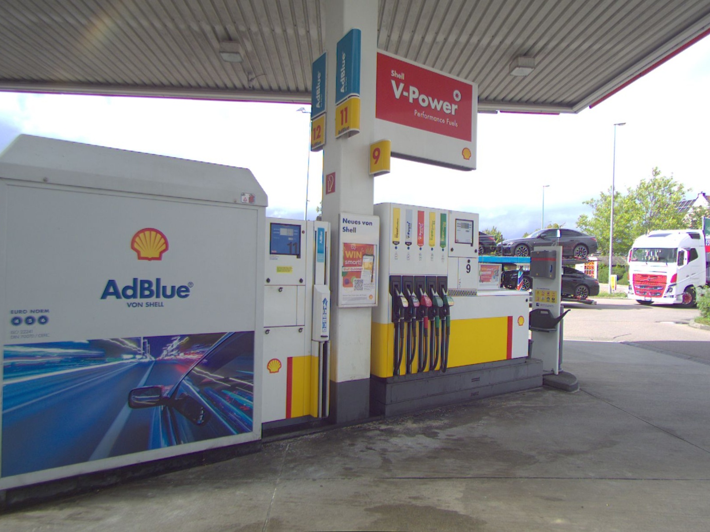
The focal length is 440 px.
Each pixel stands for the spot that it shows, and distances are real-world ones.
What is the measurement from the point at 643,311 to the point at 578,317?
551 centimetres

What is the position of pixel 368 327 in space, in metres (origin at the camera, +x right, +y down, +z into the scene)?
(0.15, 0.62, 4.58)

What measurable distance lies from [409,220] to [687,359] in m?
7.14

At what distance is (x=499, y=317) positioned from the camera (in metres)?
5.38

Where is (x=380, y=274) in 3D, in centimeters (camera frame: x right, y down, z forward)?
(25, 9, 443)

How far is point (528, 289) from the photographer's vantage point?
251 inches

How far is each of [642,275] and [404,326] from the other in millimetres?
23381

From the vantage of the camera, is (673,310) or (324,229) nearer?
(324,229)

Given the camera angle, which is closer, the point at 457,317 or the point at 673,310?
the point at 457,317

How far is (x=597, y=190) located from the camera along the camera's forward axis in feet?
227

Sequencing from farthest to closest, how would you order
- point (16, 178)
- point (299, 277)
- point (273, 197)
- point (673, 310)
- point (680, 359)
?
point (673, 310)
point (680, 359)
point (299, 277)
point (273, 197)
point (16, 178)

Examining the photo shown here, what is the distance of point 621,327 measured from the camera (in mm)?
12705

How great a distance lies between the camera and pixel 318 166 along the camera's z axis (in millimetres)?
4422

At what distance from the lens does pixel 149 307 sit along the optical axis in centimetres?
317

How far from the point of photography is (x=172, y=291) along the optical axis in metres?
3.25

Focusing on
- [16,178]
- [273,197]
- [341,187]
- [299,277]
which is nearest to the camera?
[16,178]

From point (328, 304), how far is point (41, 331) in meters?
2.31

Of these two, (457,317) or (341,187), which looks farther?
(457,317)

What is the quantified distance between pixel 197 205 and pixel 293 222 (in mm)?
889

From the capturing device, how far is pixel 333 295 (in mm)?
4112

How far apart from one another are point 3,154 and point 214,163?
1293mm

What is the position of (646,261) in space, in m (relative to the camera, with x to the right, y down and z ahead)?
(15.15, -0.20, 22.49)

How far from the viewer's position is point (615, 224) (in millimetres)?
58885
